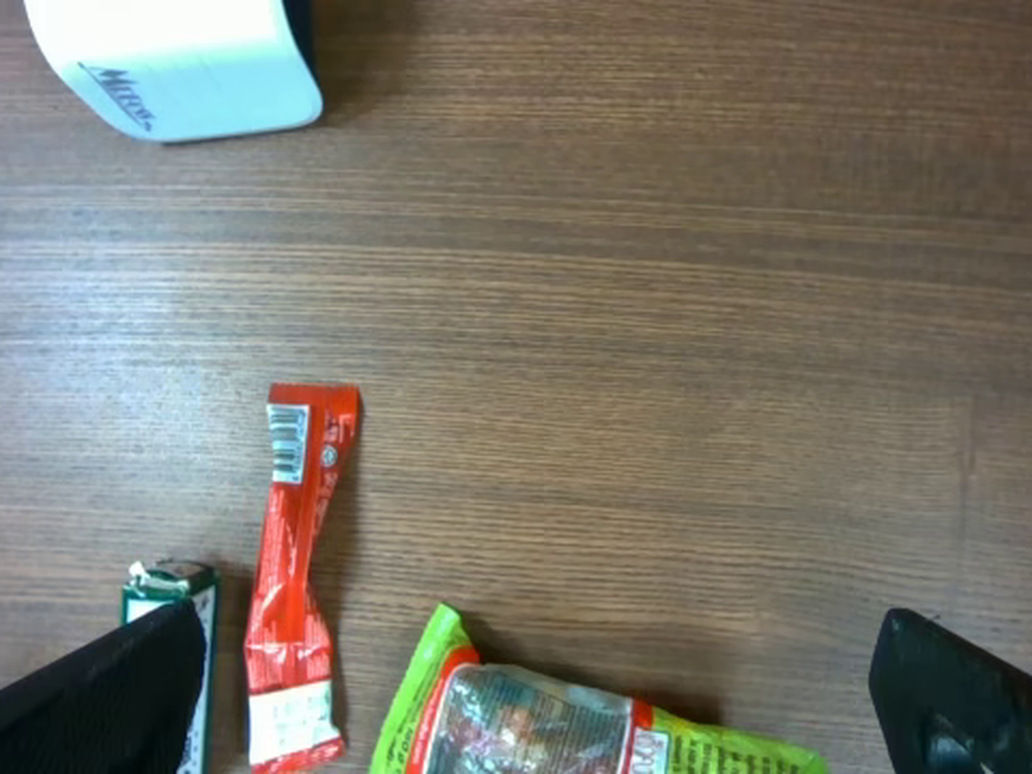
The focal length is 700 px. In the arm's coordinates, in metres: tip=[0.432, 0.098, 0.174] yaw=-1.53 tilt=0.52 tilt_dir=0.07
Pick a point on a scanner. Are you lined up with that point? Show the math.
Scanner: at (179, 61)
Going straight down, the gripper lands at: (547, 513)
Offset right in the picture ≈ -0.130 m
Offset up in the picture ≈ 0.160 m
Picture right, in the arm's axes = (cos(yaw), sin(yaw)) = (cos(-1.53), sin(-1.53)) = (0.041, -0.999)
Picture up, in the arm's axes = (-sin(yaw), cos(yaw)) = (0.999, 0.041)
Move = offset right × picture right + offset up × picture up = -0.130 × (0.041, -0.999) + 0.160 × (0.999, 0.041) = (0.155, 0.136) m
Goal = tip + move = (0.432, 0.098) + (0.155, 0.136) = (0.587, 0.234) m
Length of the move = √(0.155² + 0.136²) = 0.206 m
Lined up (within 0.02 m)? 0.206 ≥ 0.02, so no
